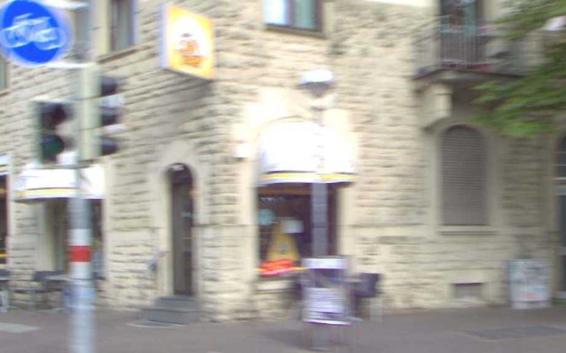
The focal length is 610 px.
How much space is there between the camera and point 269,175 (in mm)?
10408

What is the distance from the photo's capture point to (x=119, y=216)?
1256 cm

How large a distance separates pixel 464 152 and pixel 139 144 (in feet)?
21.8

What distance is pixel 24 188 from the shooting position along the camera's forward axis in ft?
42.0

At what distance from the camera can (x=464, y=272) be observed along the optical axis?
12.1m

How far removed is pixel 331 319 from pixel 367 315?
10.8 feet

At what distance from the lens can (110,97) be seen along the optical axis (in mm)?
6159

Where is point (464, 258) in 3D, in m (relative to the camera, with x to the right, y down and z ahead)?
(3.72, 1.61, 12.12)

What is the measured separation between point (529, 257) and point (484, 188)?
1709 mm

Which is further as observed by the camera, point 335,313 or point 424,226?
point 424,226

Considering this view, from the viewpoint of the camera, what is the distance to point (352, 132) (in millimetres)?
11754

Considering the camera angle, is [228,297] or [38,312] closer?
[228,297]

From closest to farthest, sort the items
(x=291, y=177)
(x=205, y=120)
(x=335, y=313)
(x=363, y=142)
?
1. (x=335, y=313)
2. (x=291, y=177)
3. (x=205, y=120)
4. (x=363, y=142)

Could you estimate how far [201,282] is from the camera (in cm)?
1082

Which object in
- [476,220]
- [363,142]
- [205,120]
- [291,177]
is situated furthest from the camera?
[476,220]

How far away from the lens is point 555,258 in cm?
1266

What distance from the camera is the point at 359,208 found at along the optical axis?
11.7 m

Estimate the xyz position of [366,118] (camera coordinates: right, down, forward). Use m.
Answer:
(1.64, -1.07, 11.88)

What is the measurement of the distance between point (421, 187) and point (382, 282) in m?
2.03

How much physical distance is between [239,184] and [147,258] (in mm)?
2517

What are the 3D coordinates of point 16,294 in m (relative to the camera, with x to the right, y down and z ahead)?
(-6.35, 2.71, 14.67)

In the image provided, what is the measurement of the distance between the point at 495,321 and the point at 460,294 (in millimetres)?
1948

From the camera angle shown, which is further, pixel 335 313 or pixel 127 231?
pixel 127 231
